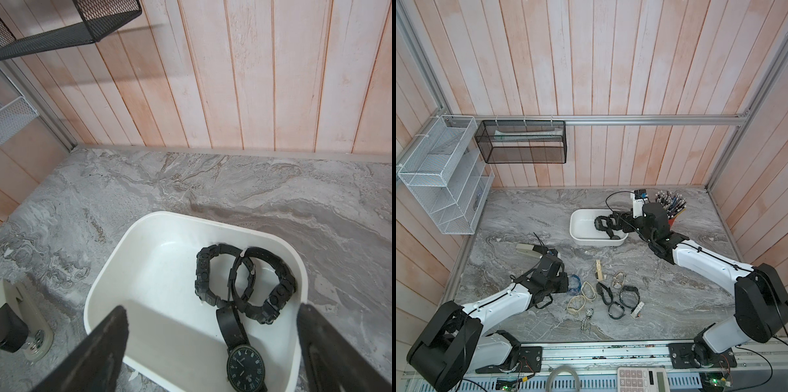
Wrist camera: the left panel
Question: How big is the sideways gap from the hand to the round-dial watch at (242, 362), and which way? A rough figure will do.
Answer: Right: 0.03 m

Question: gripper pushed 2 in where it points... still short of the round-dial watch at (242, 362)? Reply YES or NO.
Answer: YES

